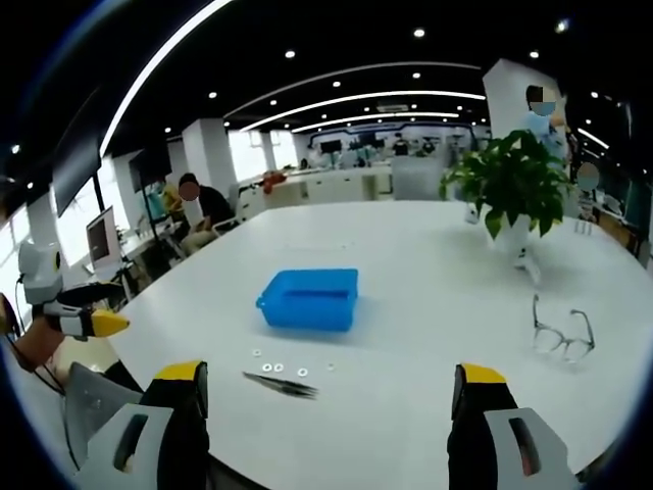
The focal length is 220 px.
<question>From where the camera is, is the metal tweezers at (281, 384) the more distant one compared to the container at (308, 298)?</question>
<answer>no</answer>
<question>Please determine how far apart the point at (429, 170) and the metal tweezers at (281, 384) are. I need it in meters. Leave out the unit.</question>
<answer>1.72</answer>
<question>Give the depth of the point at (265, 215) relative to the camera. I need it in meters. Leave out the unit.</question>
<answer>1.18</answer>
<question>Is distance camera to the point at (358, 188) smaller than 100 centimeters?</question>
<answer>no</answer>
